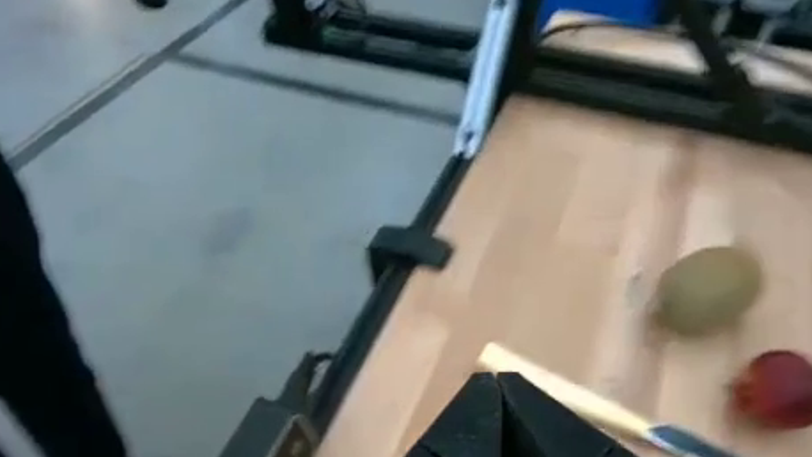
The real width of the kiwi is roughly 6.3 cm.
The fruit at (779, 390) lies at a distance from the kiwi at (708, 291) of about 7.3 cm.
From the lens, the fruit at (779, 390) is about 32.2 cm away.
